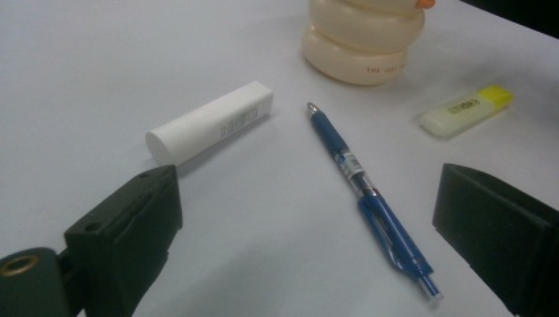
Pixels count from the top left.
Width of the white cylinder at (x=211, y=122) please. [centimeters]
Looks like 2.3 cm.
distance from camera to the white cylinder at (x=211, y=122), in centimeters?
Somewhere near 17.3 cm.
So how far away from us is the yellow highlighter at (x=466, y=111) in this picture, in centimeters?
Close to 23.7 cm.
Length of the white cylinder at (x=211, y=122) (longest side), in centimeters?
It's about 9.0 cm long.
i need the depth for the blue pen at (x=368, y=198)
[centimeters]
Maybe 16.5 cm.
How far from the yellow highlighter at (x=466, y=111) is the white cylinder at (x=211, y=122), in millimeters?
Estimated: 207 mm.
